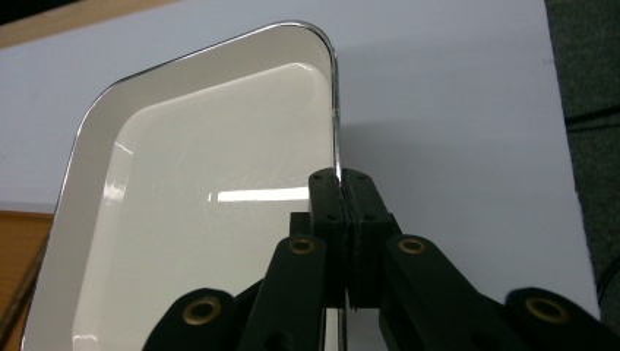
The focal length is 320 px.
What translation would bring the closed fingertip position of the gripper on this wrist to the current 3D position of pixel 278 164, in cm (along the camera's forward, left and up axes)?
(4.0, 2.4, 1.2)

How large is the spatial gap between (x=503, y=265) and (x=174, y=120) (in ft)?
0.605

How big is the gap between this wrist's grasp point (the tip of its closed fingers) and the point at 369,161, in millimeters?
57

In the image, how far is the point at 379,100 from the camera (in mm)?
177

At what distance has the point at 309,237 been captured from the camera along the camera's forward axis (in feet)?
0.240

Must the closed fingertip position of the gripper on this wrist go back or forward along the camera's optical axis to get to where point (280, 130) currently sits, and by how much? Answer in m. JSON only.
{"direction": "forward", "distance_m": 0.048}

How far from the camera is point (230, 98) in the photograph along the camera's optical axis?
0.179m

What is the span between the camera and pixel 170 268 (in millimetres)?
162

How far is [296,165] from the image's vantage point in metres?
0.146

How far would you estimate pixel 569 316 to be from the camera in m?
0.051

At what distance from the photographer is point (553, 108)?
0.470 feet

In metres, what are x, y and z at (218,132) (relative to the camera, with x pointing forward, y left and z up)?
(0.175, 0.050, 0.024)

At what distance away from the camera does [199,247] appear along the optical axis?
0.158m

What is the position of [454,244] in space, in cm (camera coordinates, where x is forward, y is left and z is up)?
(13.4, -6.1, -3.0)

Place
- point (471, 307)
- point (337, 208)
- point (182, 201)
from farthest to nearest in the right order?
1. point (182, 201)
2. point (337, 208)
3. point (471, 307)

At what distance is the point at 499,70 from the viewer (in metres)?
0.159

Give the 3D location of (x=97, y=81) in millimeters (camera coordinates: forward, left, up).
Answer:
(301, 203, 90)

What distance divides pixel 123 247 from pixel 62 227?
0.124 feet

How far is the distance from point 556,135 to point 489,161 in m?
0.030

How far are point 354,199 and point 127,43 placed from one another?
32.4 centimetres

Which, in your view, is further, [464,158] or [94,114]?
[94,114]

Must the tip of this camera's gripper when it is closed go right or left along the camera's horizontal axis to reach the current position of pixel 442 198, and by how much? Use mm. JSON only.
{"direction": "right", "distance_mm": 52}

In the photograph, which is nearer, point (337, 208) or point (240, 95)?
point (337, 208)

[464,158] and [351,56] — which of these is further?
[351,56]

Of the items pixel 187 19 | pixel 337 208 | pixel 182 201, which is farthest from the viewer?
pixel 187 19

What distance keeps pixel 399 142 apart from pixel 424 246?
0.330 feet

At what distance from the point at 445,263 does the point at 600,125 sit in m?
0.900
